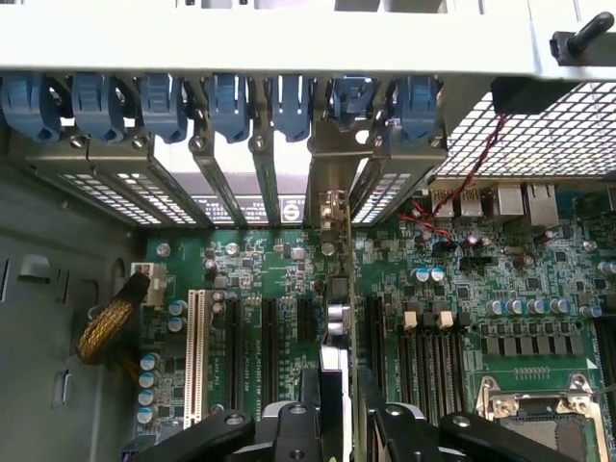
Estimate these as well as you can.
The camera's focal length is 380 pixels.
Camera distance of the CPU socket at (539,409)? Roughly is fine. Approx. 22 centimetres.
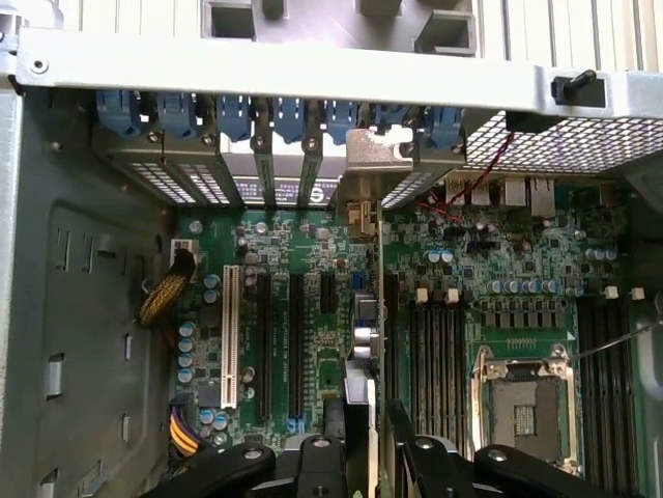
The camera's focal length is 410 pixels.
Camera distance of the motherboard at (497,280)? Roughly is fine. Approx. 28 centimetres.
